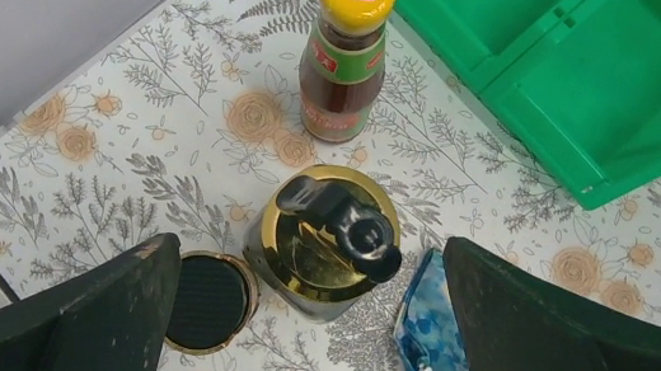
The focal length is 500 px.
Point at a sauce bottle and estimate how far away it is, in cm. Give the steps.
Location: (343, 56)
Edge pixels: (308, 42), (384, 53)
Size in the image = sqrt((384 - 308)**2 + (53 - 42)**2) = 77 px
Real size ~ 3.9 cm
Distance = focal length * real size / size in the image = 500 * 3.9 / 77 = 25.3 cm
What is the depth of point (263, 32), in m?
0.408
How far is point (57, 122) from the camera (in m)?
0.393
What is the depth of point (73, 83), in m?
0.398
